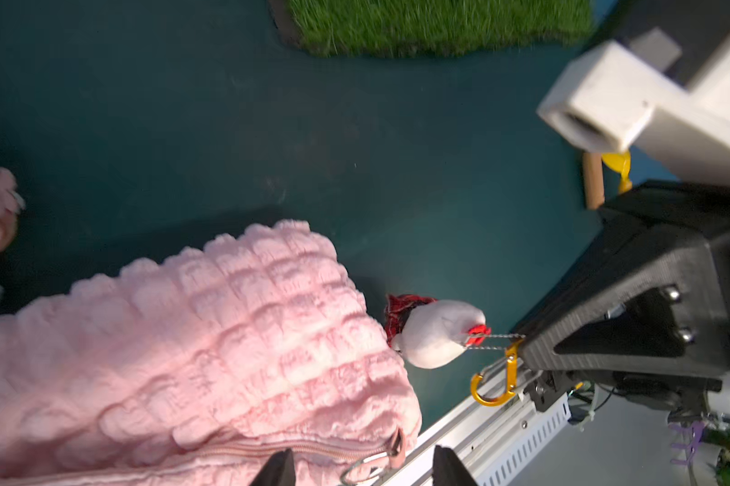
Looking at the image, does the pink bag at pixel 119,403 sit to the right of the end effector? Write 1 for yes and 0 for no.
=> 0
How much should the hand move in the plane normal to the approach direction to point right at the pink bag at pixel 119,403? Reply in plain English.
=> The in-plane displacement from the gripper axis to the pink bag at pixel 119,403 amounts to 12.3 centimetres to the left and 3.4 centimetres down.
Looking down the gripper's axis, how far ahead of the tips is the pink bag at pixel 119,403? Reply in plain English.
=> The gripper's remaining advance to be level with the pink bag at pixel 119,403 is 4.7 centimetres.
